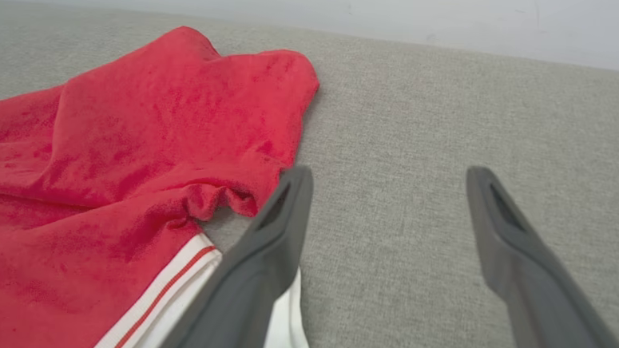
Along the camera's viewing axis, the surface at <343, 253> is 22.6 cm out.
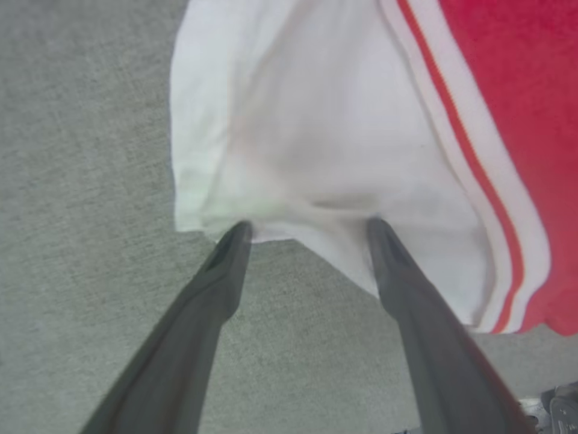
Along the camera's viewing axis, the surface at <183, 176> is 10.7 cm out.
